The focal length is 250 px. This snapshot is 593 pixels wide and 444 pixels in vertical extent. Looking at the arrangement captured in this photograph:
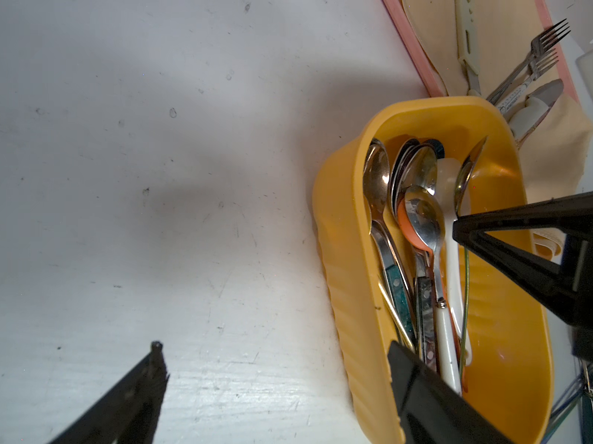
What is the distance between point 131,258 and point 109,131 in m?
0.069

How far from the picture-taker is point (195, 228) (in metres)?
0.153

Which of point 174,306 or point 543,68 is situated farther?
point 543,68

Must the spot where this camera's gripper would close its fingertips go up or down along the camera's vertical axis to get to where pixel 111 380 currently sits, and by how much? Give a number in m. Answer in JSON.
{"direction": "down", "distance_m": 0.033}

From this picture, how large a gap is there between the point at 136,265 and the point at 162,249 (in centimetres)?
1.6

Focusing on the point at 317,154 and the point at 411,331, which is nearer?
the point at 317,154

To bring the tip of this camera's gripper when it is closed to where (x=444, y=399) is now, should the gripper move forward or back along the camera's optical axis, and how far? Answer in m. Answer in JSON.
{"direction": "back", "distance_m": 0.025}

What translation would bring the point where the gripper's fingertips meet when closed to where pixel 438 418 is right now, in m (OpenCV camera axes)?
(0.046, 0.002, -0.024)

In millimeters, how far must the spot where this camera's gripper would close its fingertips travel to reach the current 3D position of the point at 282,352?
92

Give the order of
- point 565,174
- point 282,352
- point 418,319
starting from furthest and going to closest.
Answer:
point 565,174
point 418,319
point 282,352

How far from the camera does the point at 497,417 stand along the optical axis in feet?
0.735

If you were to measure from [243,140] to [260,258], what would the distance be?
77mm

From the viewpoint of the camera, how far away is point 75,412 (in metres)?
0.123

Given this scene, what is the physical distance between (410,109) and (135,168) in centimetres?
16.3

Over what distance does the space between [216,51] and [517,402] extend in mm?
346

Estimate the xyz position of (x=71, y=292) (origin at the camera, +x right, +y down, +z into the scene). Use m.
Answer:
(-0.119, 0.035, 0.123)

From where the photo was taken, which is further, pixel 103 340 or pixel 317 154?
pixel 317 154

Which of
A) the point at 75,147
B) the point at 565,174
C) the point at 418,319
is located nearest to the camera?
the point at 75,147

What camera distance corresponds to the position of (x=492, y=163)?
0.700ft

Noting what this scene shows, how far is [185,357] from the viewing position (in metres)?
0.149

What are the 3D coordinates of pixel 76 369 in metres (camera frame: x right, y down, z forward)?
(-0.116, 0.073, 0.123)

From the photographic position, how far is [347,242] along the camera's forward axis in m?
0.145

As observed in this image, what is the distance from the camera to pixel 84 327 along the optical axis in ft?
0.410

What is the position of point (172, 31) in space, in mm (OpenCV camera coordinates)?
(-78, -113, 149)

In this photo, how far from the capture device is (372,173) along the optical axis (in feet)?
0.606

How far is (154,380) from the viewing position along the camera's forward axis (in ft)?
0.268

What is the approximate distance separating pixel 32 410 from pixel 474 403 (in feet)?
1.054
